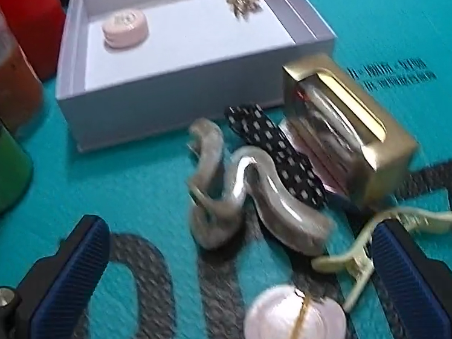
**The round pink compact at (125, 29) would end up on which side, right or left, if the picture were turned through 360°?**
left

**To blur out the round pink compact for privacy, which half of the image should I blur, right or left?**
left

